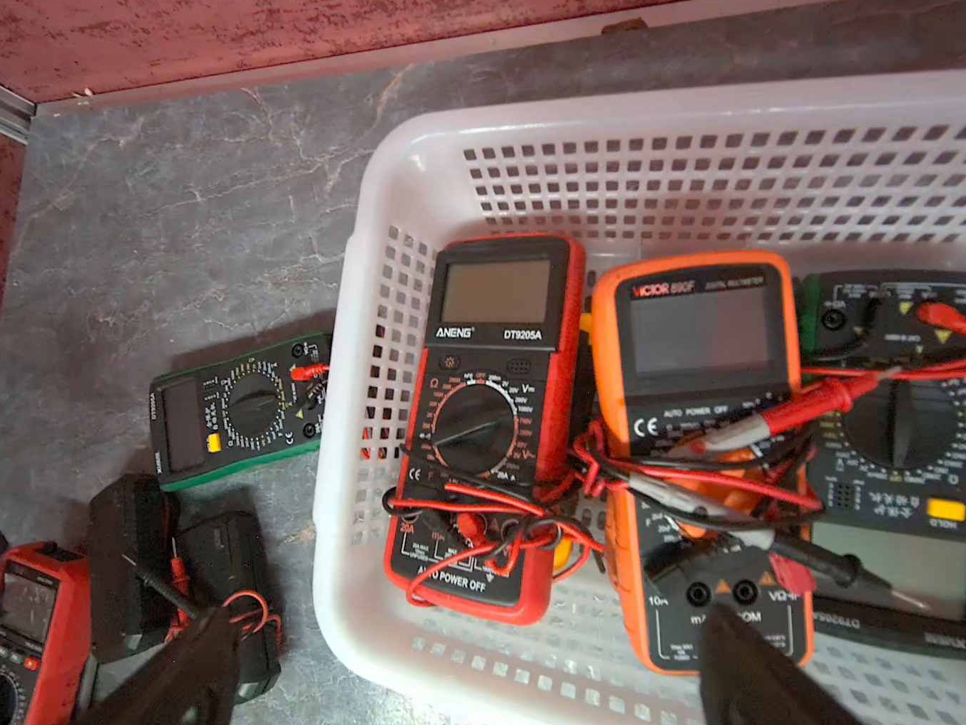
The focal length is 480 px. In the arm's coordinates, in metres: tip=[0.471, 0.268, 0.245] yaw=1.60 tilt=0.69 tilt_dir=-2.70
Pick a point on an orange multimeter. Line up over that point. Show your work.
Orange multimeter: pixel (692, 321)
Where the gripper would land: (551, 531)
Offset right in the picture: about 0.063 m
Offset up in the picture: about 0.085 m
Picture right, in the arm's axes = (cos(yaw), sin(yaw)) = (cos(1.60), sin(1.60)) = (-0.029, 1.000)
Picture up, in the arm's axes = (-sin(yaw), cos(yaw)) = (-1.000, -0.029)
Move = offset right * picture right + offset up * picture up = 0.063 * (-0.029, 1.000) + 0.085 * (-1.000, -0.029) = (-0.087, 0.061) m
New position = tip + move = (0.471, 0.268) + (-0.087, 0.061) = (0.384, 0.329) m
Length of the move = sqrt((-0.087)^2 + 0.061^2) = 0.106 m
Lined up already (within 0.02 m)? 0.106 >= 0.02, so no
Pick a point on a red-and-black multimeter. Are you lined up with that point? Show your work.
Red-and-black multimeter: pixel (498, 359)
Where the gripper would land: (551, 531)
Offset right in the picture: about -0.029 m
Offset up in the picture: about 0.077 m
Picture right, in the arm's axes = (cos(yaw), sin(yaw)) = (cos(1.60), sin(1.60)) = (-0.029, 1.000)
Picture up, in the arm's axes = (-sin(yaw), cos(yaw)) = (-1.000, -0.029)
Move = offset right * picture right + offset up * picture up = -0.029 * (-0.029, 1.000) + 0.077 * (-1.000, -0.029) = (-0.076, -0.031) m
New position = tip + move = (0.471, 0.268) + (-0.076, -0.031) = (0.395, 0.237) m
Length of the move = sqrt((-0.076)^2 + (-0.031)^2) = 0.082 m
Lined up (within 0.02 m)? 0.082 >= 0.02, so no
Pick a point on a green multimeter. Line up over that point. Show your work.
Green multimeter: pixel (237, 413)
Where the gripper would land: (551, 531)
Offset right in the picture: about -0.241 m
Offset up in the picture: about 0.056 m
Picture right, in the arm's axes = (cos(yaw), sin(yaw)) = (cos(1.60), sin(1.60)) = (-0.029, 1.000)
Picture up, in the arm's axes = (-sin(yaw), cos(yaw)) = (-1.000, -0.029)
Move = offset right * picture right + offset up * picture up = -0.241 * (-0.029, 1.000) + 0.056 * (-1.000, -0.029) = (-0.049, -0.243) m
New position = tip + move = (0.471, 0.268) + (-0.049, -0.243) = (0.422, 0.025) m
Length of the move = sqrt((-0.049)^2 + (-0.243)^2) = 0.248 m
Lined up already (within 0.02 m)? 0.248 >= 0.02, so no
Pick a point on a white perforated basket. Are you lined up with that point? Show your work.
White perforated basket: pixel (958, 169)
Where the gripper would land: (551, 531)
Offset right in the picture: about 0.177 m
Offset up in the picture: about 0.148 m
Picture right, in the arm's axes = (cos(yaw), sin(yaw)) = (cos(1.60), sin(1.60)) = (-0.029, 1.000)
Picture up, in the arm's axes = (-sin(yaw), cos(yaw)) = (-1.000, -0.029)
Move = offset right * picture right + offset up * picture up = 0.177 * (-0.029, 1.000) + 0.148 * (-1.000, -0.029) = (-0.153, 0.173) m
New position = tip + move = (0.471, 0.268) + (-0.153, 0.173) = (0.318, 0.441) m
Length of the move = sqrt((-0.153)^2 + 0.173^2) = 0.231 m
Lined up (within 0.02 m)? 0.231 >= 0.02, so no
